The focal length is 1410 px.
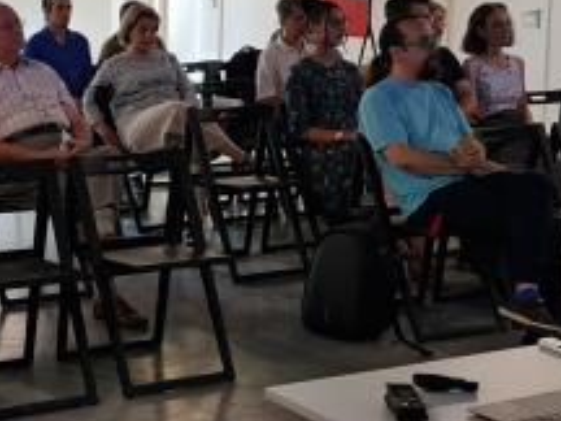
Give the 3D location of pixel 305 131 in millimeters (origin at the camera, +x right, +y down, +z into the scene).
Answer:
(97, -325, 5841)

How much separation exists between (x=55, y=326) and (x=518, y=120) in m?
2.59

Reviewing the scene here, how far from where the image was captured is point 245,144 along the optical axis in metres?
7.33

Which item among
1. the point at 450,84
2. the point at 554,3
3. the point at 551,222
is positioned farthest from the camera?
the point at 554,3

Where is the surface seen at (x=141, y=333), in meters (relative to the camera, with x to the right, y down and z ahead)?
(-0.50, 0.44, 5.06)

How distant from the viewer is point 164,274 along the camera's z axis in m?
4.67

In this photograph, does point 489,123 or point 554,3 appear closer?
point 489,123

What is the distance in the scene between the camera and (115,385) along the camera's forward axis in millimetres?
4500

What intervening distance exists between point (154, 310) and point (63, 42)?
8.78 ft

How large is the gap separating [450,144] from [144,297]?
1.36 m

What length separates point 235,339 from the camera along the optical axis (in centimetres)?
510

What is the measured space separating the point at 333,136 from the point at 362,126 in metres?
0.57

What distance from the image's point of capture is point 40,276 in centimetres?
416

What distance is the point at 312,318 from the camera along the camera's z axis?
5.18 metres

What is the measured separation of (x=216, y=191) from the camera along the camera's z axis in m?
5.78

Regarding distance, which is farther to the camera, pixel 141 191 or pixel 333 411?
pixel 141 191

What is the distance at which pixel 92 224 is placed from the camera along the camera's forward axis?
14.3 ft

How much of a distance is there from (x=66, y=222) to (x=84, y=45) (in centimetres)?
358

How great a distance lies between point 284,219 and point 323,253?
2121 millimetres

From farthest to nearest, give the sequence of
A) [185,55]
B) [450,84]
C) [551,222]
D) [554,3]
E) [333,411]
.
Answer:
[185,55]
[554,3]
[450,84]
[551,222]
[333,411]

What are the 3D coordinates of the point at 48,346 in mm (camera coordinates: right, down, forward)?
(-807, 477, 4892)

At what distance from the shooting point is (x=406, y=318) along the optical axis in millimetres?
5397

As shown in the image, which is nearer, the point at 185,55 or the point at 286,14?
the point at 286,14
